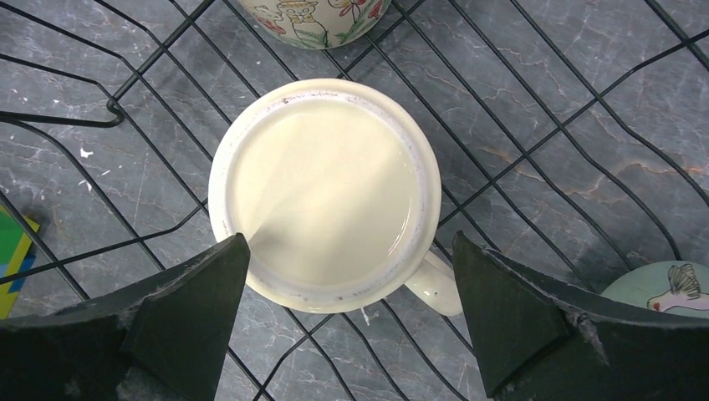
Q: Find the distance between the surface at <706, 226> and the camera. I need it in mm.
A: Maybe 236mm.
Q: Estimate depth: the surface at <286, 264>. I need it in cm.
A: It's roughly 16cm from the lens.
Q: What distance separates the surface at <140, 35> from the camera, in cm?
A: Around 27cm.
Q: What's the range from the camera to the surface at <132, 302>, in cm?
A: 8cm from the camera.
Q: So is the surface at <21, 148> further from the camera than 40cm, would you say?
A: no
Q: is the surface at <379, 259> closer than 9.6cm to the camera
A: no
